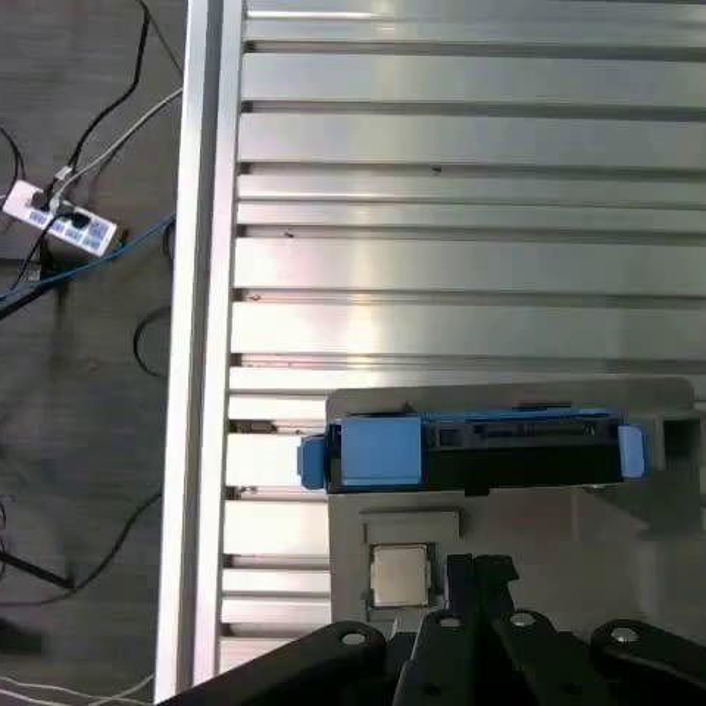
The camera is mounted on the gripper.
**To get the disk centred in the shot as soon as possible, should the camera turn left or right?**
right

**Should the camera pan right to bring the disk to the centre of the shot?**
yes

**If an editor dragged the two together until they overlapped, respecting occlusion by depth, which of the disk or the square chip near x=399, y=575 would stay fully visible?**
the disk

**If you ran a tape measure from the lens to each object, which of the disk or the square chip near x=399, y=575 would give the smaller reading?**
the disk

